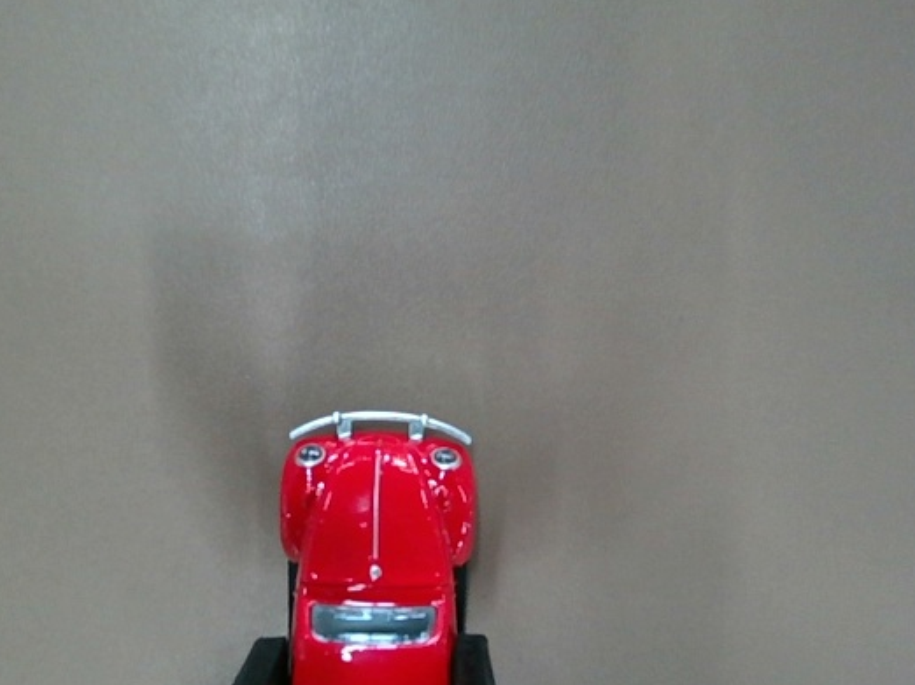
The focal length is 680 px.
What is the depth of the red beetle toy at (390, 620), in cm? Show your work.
Physical span ≈ 3.5 cm
Endpoints: (289, 620), (459, 621)
Span in the image = √((459 - 289)² + (621 - 620)²) = 170 px
Depth = focal length · physical span / span in the image = 680 · 3.5 / 170 = 14.0 cm
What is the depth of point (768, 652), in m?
0.178
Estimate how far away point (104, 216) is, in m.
0.161
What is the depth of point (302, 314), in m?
0.165
